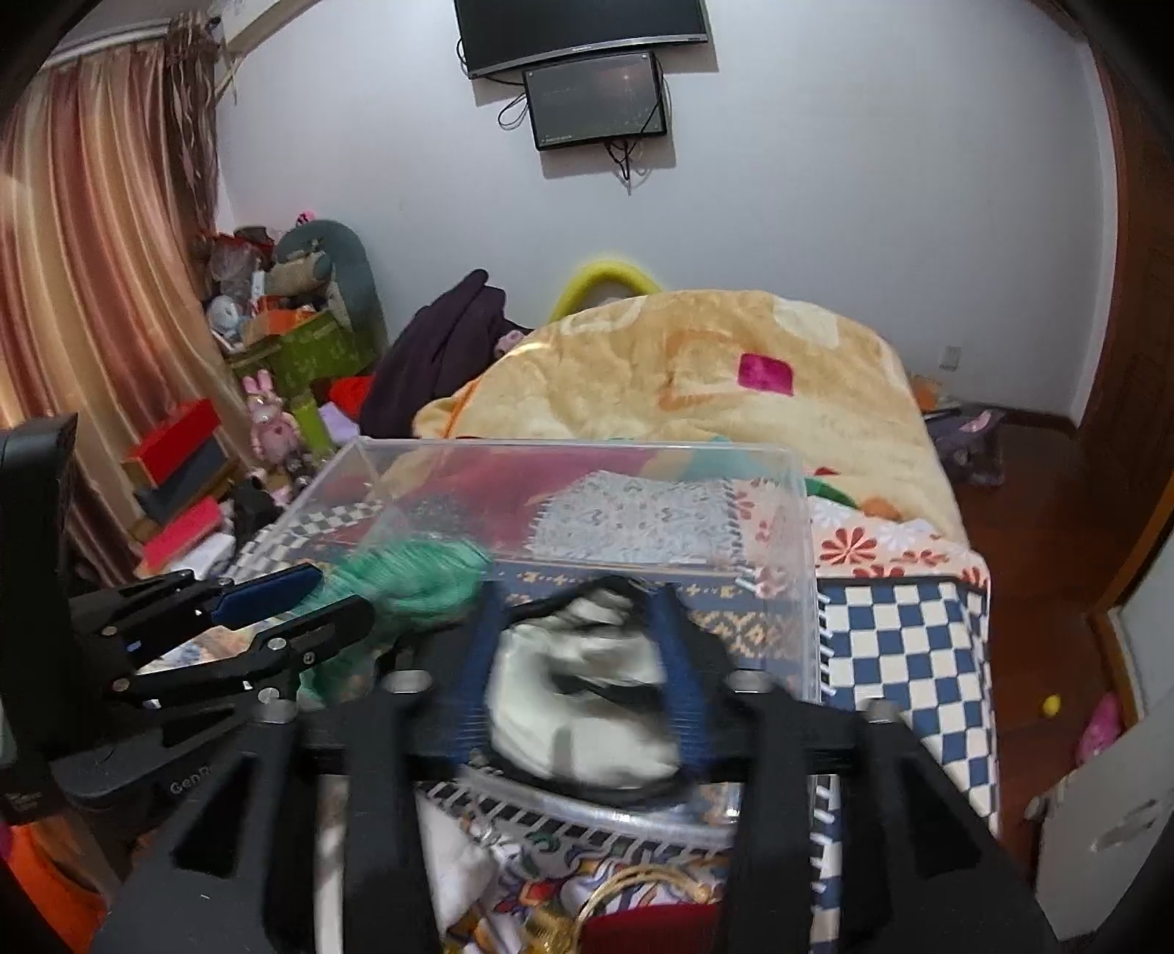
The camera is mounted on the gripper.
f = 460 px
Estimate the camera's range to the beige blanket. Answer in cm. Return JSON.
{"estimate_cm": 58.9}
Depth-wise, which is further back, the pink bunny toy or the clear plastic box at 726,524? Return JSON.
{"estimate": "pink bunny toy"}
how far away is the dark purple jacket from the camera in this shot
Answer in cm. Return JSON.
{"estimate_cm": 81.7}
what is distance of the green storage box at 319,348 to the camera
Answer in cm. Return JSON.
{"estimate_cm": 138.6}
